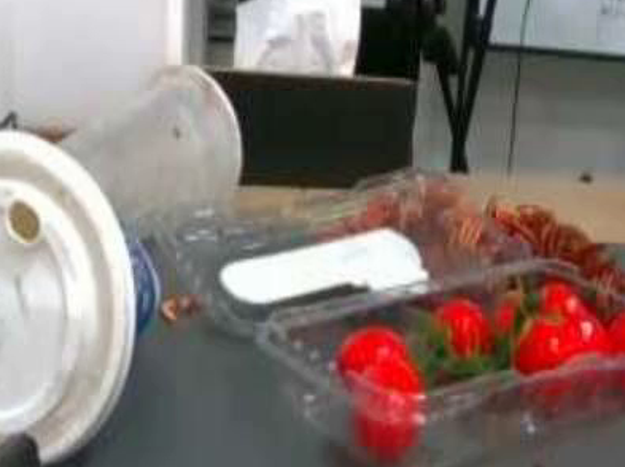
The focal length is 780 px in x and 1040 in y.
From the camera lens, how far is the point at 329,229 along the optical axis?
1.526ft

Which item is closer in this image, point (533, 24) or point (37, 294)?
point (37, 294)

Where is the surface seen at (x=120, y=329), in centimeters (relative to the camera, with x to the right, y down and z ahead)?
(-6.6, 2.5, 26.1)

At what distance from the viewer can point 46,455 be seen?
261 mm

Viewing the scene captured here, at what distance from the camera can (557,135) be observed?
284.4cm

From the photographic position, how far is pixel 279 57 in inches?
30.23

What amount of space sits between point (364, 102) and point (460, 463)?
464 mm

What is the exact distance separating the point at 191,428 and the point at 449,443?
10.3 cm

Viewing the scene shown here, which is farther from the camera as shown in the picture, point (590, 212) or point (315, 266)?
point (590, 212)

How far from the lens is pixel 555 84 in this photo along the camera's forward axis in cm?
280.5

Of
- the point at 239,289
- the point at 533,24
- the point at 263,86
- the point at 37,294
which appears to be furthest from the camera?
the point at 533,24

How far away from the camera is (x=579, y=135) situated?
2.837m

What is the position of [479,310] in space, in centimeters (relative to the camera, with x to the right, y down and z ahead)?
(8.1, 2.9, 37.6)

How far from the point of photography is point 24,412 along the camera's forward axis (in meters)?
0.254

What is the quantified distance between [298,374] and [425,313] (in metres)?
0.084

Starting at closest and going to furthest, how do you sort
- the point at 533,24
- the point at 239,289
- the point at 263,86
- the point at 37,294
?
the point at 37,294 → the point at 239,289 → the point at 263,86 → the point at 533,24

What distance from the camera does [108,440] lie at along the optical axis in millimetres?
295

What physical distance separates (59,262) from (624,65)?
279.9cm

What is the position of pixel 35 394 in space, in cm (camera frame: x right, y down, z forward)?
(-9.3, 4.1, 25.5)

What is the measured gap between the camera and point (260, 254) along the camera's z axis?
16.86 inches

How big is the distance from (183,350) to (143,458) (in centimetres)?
9.2

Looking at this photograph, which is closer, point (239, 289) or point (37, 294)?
point (37, 294)

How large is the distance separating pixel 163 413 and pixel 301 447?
60 millimetres
